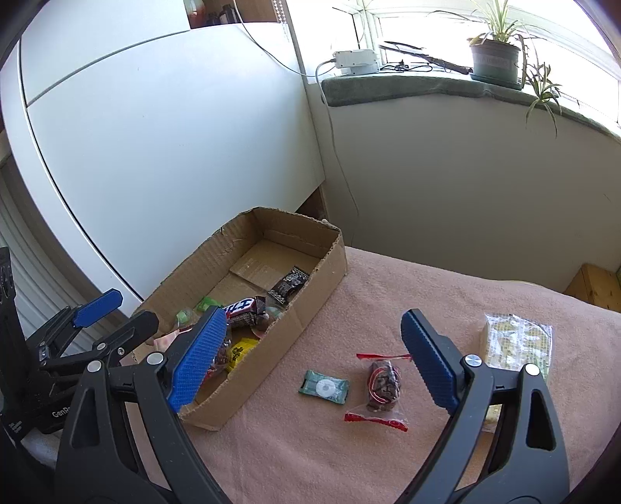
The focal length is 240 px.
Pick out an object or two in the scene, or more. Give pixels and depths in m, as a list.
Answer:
- green packet (323, 387): 0.190 m

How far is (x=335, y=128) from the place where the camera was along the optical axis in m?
0.59

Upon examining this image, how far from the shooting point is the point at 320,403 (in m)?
0.18

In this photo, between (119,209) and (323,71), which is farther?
(323,71)

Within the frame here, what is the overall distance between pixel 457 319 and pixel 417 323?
16.4cm

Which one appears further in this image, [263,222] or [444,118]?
[444,118]

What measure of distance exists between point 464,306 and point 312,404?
185 millimetres

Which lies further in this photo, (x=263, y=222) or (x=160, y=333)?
(x=263, y=222)

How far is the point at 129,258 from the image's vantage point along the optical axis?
0.950 ft

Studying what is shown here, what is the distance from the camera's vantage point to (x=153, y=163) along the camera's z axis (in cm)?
29.4

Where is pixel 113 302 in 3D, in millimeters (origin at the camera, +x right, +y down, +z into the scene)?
(-181, 53, 160)

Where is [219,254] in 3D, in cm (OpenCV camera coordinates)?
(-12.8, 1.2, 31.9)

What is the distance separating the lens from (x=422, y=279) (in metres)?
0.26

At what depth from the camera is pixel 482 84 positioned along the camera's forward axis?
12.77 inches

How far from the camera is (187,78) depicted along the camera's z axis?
0.29 m

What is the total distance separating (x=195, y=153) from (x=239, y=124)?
118 millimetres

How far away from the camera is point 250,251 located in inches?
13.82

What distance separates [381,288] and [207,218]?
1.069 feet
